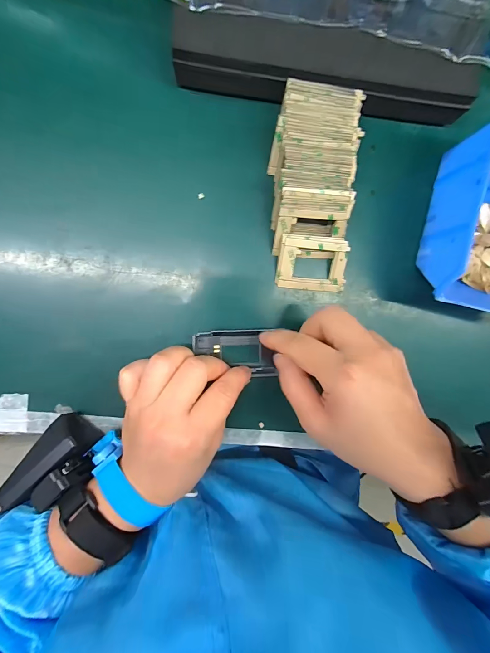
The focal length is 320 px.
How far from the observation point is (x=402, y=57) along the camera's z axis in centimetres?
22.2

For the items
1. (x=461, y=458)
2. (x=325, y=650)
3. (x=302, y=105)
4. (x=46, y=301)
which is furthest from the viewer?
(x=46, y=301)

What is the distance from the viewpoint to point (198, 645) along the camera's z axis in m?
0.16

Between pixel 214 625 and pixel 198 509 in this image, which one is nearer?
pixel 214 625

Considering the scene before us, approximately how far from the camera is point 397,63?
224mm

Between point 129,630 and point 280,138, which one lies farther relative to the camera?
point 280,138

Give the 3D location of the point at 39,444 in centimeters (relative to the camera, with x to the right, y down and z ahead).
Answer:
(-15.2, 8.7, 23.4)

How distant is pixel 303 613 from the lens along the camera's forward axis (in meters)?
0.17

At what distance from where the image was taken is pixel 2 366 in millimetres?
244

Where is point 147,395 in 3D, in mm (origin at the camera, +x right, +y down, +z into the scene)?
(-63, 44, 204)

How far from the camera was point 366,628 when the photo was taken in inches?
6.72

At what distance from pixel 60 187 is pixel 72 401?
183 millimetres

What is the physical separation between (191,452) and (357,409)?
0.345ft

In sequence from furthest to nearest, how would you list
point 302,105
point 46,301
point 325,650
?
1. point 46,301
2. point 302,105
3. point 325,650

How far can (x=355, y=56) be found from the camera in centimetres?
22.4

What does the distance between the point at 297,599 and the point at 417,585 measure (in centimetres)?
10.2

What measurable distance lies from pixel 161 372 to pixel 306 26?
251 mm

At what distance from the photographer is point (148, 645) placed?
15.3 centimetres

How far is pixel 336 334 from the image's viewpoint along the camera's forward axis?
20.2cm

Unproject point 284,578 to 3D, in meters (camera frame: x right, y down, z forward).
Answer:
(0.023, 0.147, 0.184)

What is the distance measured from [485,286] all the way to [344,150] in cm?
16.1

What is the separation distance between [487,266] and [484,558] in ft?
0.69
